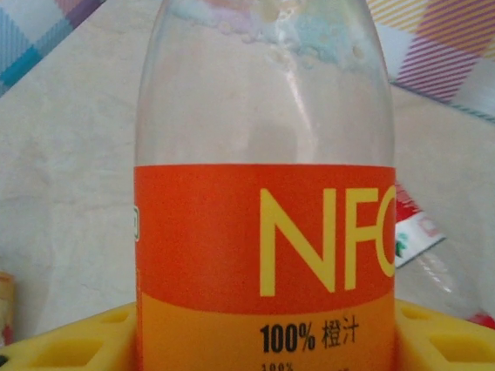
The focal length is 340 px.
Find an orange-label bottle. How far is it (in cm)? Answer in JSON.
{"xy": [265, 261], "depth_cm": 5.4}
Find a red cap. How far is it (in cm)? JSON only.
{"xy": [482, 318], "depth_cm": 34.4}
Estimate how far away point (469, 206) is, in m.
0.436
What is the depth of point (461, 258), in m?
0.410
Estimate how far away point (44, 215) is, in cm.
47.1
